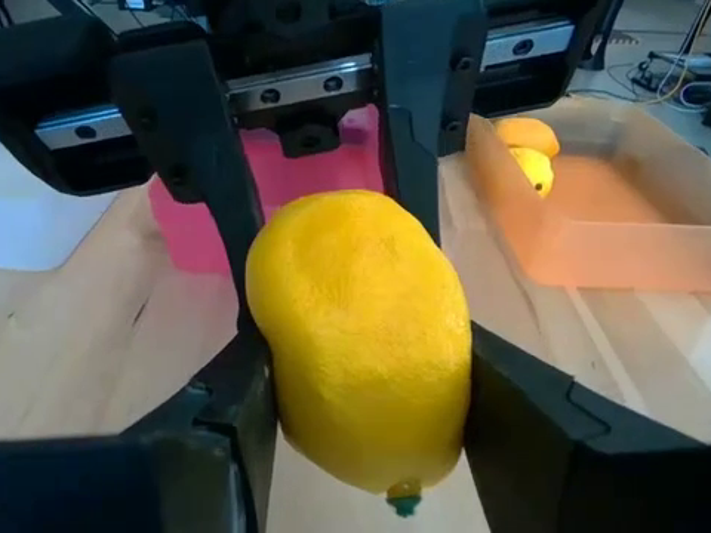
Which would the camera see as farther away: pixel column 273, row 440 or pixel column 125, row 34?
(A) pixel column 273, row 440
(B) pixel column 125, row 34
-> B
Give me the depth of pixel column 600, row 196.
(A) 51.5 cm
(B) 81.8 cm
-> A
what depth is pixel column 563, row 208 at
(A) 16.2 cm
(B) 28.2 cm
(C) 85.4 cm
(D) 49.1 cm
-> D
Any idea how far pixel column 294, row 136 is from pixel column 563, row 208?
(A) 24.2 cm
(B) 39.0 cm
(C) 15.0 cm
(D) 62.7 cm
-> B
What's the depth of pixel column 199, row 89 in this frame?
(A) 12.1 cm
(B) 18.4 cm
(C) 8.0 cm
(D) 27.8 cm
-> A
